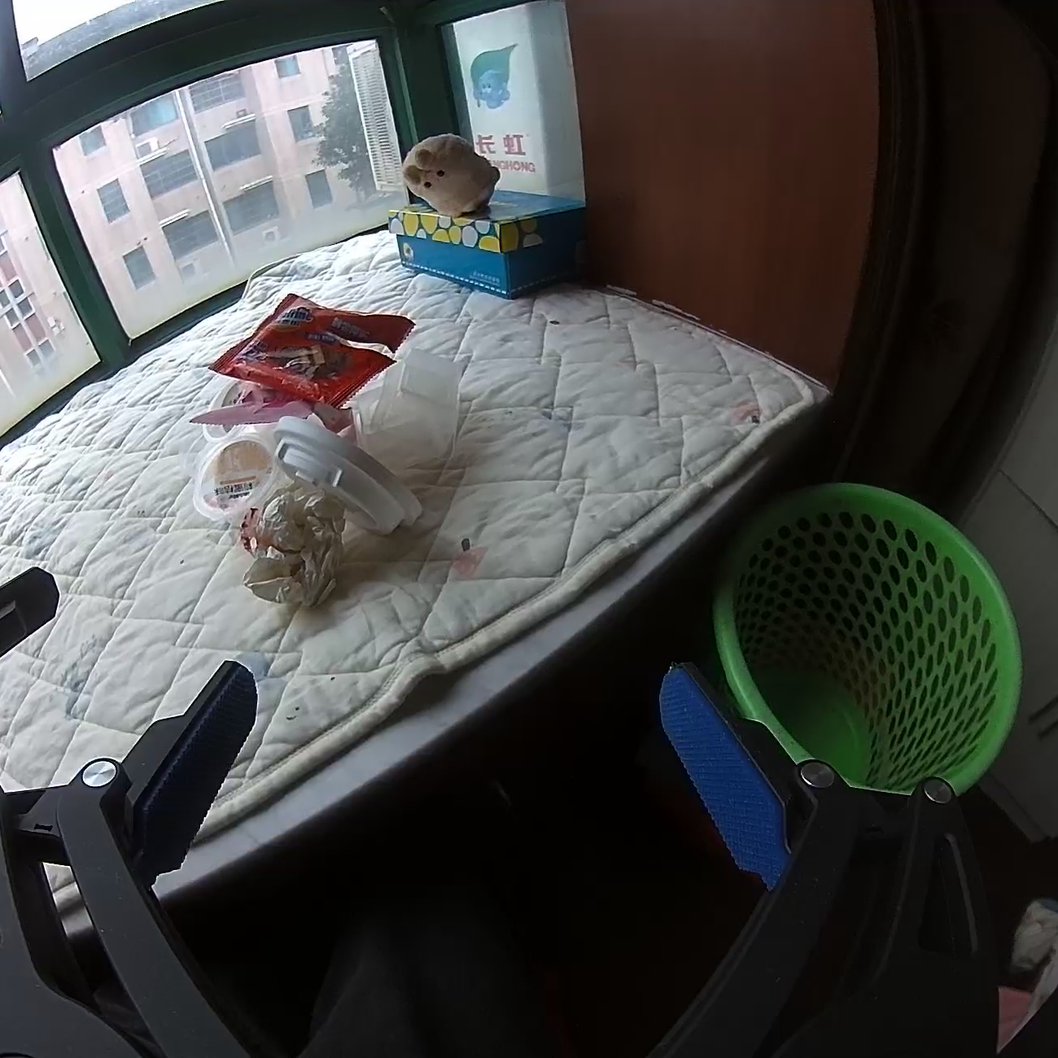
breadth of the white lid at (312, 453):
0.03 metres.
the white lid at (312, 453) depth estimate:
0.24 metres.
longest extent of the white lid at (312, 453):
0.09 metres.
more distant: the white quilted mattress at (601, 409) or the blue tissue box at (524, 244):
The blue tissue box.
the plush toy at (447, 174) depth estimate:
0.41 metres.
